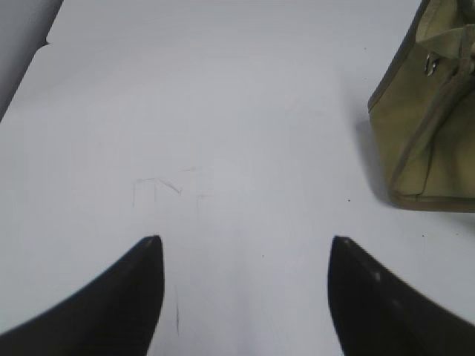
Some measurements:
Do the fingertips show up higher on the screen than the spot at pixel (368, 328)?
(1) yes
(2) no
1
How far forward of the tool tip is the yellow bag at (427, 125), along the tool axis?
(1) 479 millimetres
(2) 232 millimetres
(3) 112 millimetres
2
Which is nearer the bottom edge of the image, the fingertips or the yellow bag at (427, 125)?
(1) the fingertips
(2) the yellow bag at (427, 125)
1
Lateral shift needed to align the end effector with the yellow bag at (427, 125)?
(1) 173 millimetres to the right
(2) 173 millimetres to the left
1
